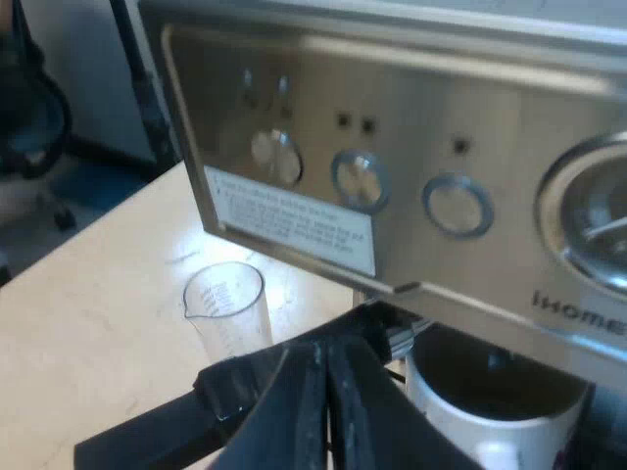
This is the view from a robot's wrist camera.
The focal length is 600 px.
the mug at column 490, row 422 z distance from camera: 251 mm
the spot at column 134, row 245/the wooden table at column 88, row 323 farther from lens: the spot at column 134, row 245
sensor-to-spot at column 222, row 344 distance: 386 mm
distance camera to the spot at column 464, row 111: 145 mm
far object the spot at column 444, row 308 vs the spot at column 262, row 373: the spot at column 262, row 373
